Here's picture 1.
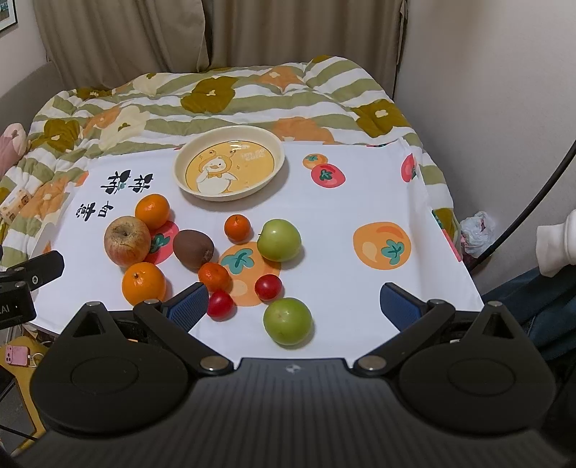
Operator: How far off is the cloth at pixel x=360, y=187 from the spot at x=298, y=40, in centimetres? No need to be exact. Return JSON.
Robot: {"value_cm": 119}
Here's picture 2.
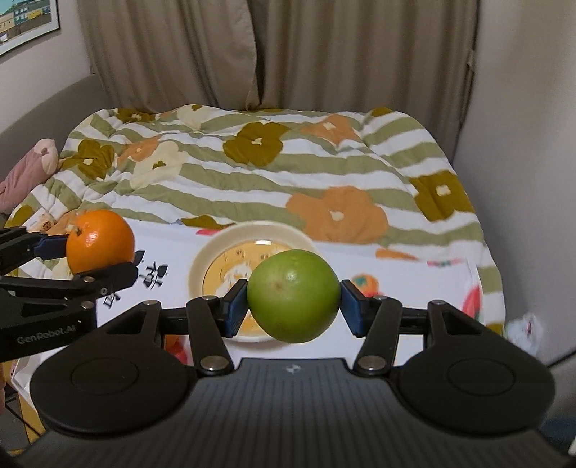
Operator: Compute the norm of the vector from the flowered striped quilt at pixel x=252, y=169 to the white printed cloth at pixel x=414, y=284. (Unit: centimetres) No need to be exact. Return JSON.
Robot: {"value_cm": 69}
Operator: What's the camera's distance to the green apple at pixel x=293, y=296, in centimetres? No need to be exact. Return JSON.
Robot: {"value_cm": 11}
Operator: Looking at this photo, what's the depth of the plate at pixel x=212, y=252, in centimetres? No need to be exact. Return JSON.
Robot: {"value_cm": 41}
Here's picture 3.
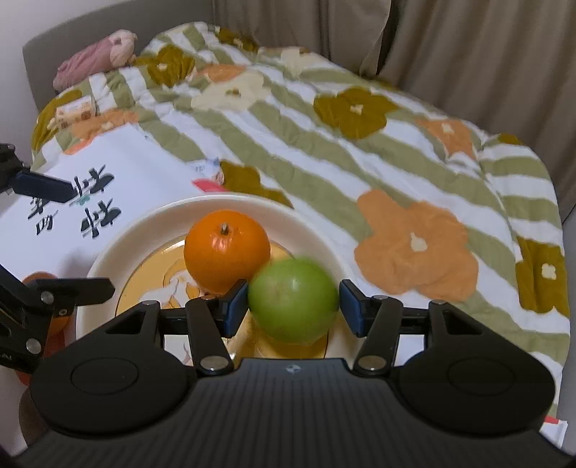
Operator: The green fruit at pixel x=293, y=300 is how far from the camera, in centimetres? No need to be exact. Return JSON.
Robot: {"value_cm": 13}
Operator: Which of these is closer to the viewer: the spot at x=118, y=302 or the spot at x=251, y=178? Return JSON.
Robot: {"value": "spot at x=118, y=302"}
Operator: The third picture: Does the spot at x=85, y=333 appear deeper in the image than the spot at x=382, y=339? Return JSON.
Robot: {"value": true}
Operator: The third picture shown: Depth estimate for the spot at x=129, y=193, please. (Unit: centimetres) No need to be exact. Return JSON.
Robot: {"value_cm": 26}
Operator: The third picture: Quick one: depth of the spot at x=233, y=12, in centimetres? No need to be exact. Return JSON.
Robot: {"value_cm": 117}
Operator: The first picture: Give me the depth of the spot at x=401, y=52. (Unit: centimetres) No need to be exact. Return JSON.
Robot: {"value_cm": 117}
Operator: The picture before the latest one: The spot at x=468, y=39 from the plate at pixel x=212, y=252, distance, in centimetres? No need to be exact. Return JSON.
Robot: {"value_cm": 134}
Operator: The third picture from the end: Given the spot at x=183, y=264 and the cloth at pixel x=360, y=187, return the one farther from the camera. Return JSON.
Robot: {"value": "cloth at pixel x=360, y=187"}
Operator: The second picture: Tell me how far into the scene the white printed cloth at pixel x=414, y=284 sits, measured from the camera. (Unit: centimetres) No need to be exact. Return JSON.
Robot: {"value_cm": 38}
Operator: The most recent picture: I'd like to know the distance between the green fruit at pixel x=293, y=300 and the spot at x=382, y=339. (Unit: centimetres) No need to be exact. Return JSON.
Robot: {"value_cm": 6}
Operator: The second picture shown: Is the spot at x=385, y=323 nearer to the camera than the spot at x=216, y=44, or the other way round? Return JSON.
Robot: {"value": "spot at x=385, y=323"}
